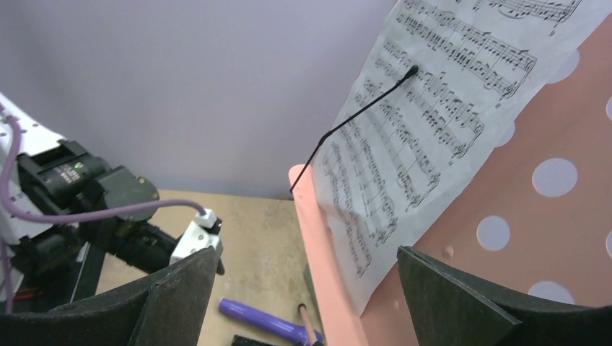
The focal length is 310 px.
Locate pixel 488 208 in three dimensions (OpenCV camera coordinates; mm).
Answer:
(104, 19, 183)

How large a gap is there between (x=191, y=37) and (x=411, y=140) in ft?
1.897

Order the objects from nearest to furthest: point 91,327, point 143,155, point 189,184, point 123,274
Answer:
point 91,327 → point 123,274 → point 143,155 → point 189,184

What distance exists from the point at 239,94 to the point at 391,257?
24.87 inches

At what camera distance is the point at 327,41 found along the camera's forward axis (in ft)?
2.363

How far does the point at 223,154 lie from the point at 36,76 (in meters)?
0.419

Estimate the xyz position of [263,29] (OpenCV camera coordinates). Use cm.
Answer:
(-10.4, -31.5, 66.9)

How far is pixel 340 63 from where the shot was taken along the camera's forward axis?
76.6 centimetres

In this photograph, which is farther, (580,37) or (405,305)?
(405,305)

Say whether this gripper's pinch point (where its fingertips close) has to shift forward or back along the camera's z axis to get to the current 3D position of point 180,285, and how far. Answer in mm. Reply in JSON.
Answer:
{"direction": "back", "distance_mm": 44}

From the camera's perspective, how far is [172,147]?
80.9 cm

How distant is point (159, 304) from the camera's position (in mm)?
88

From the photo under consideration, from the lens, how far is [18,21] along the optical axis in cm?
56.2

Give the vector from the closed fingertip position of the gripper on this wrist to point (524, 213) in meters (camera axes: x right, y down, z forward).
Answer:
(0.115, -0.017, 0.018)

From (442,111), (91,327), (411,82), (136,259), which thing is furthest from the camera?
(136,259)

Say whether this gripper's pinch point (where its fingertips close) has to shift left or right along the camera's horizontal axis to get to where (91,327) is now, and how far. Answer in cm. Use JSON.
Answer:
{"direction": "left", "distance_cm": 4.1}

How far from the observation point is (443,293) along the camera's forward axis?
0.315ft

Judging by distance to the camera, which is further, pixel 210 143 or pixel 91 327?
pixel 210 143

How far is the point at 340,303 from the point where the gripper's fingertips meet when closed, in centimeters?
15.6

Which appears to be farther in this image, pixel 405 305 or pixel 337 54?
pixel 337 54

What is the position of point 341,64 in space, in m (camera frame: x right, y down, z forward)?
(0.072, -0.275, 0.766)

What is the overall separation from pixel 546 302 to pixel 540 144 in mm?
120

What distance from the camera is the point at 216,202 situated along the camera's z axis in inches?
35.33

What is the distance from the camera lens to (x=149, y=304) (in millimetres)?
82

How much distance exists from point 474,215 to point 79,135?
0.853m

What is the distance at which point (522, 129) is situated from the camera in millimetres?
172

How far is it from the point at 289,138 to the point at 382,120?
1.971 ft
